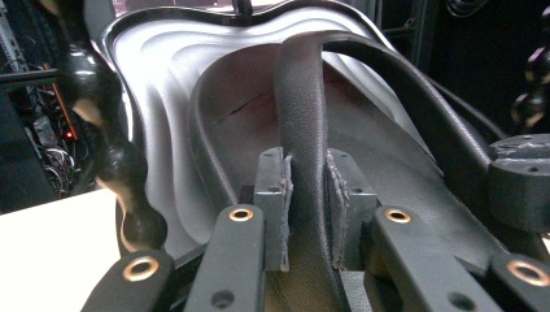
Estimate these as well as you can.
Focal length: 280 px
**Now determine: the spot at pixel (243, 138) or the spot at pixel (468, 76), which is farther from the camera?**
spot at pixel (468, 76)

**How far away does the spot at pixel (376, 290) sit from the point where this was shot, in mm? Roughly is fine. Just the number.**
68

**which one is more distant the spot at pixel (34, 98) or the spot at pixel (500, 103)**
spot at pixel (34, 98)

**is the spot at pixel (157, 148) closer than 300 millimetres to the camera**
Yep

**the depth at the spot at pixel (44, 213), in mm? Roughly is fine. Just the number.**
390

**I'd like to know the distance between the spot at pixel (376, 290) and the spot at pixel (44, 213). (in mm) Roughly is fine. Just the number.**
475

